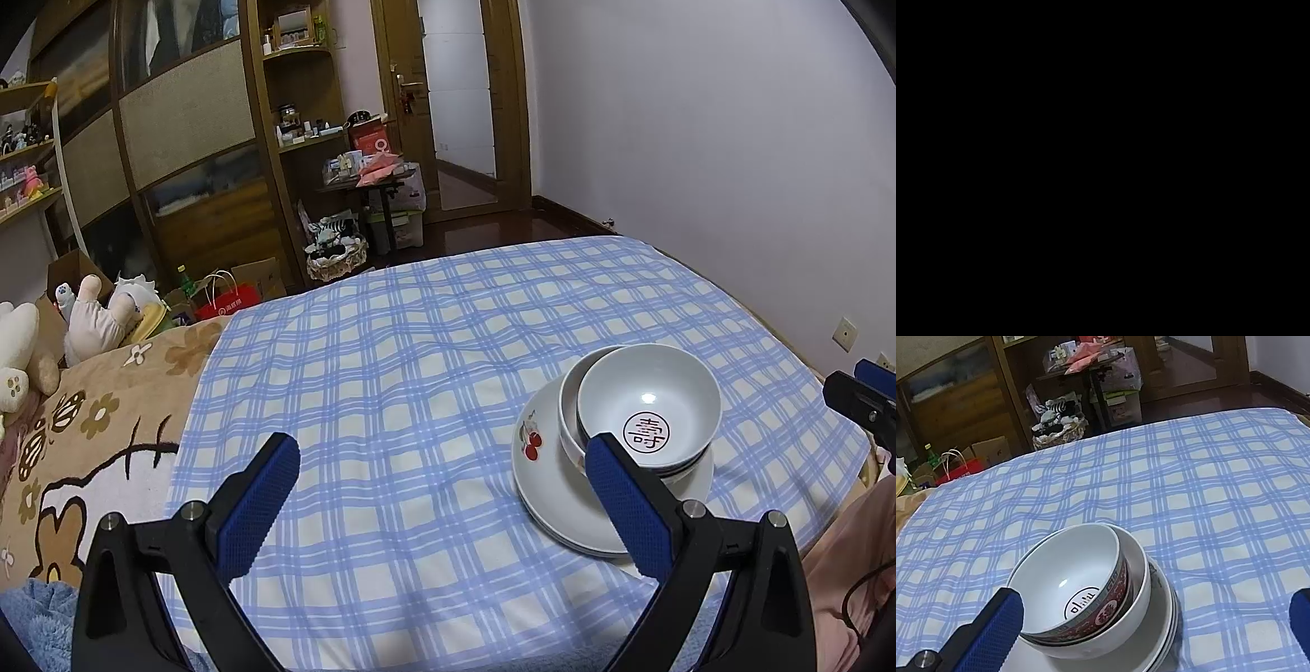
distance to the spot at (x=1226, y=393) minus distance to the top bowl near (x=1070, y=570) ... 1699 mm.
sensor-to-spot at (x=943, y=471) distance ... 1301 mm.
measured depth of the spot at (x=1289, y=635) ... 216 mm.
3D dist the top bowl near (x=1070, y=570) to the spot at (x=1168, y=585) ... 92 mm.
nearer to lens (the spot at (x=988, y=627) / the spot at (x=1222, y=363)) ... The spot at (x=988, y=627).
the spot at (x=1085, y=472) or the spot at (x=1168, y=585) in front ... The spot at (x=1168, y=585).
